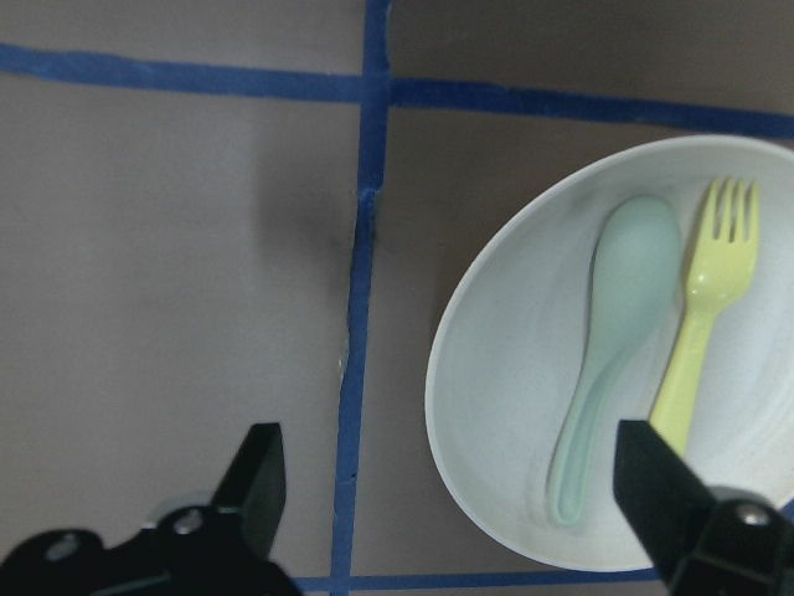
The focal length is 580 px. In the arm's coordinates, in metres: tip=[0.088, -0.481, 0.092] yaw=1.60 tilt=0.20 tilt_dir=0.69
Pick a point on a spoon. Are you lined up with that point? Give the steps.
Spoon: at (638, 251)
Where the gripper would land: (411, 312)
Offset right in the picture ~ 0.088 m
Offset up in the picture ~ 0.027 m
Picture right, in the arm's axes = (cos(yaw), sin(yaw)) = (cos(1.60), sin(1.60)) = (-0.029, 1.000)
Picture up, in the arm's axes = (-sin(yaw), cos(yaw)) = (-1.000, -0.029)
Move = offset right * picture right + offset up * picture up = 0.088 * (-0.029, 1.000) + 0.027 * (-1.000, -0.029) = (-0.030, 0.087) m
Target = tip + move = (0.088, -0.481) + (-0.030, 0.087) = (0.058, -0.394) m
Distance to move = sqrt((-0.030)**2 + 0.087**2) = 0.092 m
Lined up (within 0.02 m)? 0.092 >= 0.02, so no
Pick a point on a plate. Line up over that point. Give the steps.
Plate: at (509, 344)
Where the gripper would land: (411, 312)
Offset right in the picture ~ 0.042 m
Offset up in the picture ~ -0.015 m
Picture right, in the arm's axes = (cos(yaw), sin(yaw)) = (cos(1.60), sin(1.60)) = (-0.029, 1.000)
Picture up, in the arm's axes = (-sin(yaw), cos(yaw)) = (-1.000, -0.029)
Move = offset right * picture right + offset up * picture up = 0.042 * (-0.029, 1.000) + (-0.015) * (-1.000, -0.029) = (0.014, 0.042) m
Target = tip + move = (0.088, -0.481) + (0.014, 0.042) = (0.102, -0.439) m
Distance to move = sqrt(0.014**2 + 0.042**2) = 0.044 m
Already lined up (within 0.02 m)? 0.044 >= 0.02, so no
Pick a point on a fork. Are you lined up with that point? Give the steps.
Fork: at (726, 245)
Where the gripper would land: (411, 312)
Offset right in the picture ~ 0.124 m
Offset up in the picture ~ 0.028 m
Picture right, in the arm's axes = (cos(yaw), sin(yaw)) = (cos(1.60), sin(1.60)) = (-0.029, 1.000)
Picture up, in the arm's axes = (-sin(yaw), cos(yaw)) = (-1.000, -0.029)
Move = offset right * picture right + offset up * picture up = 0.124 * (-0.029, 1.000) + 0.028 * (-1.000, -0.029) = (-0.032, 0.123) m
Target = tip + move = (0.088, -0.481) + (-0.032, 0.123) = (0.056, -0.358) m
Distance to move = sqrt((-0.032)**2 + 0.123**2) = 0.127 m
Lined up (within 0.02 m)? 0.127 >= 0.02, so no
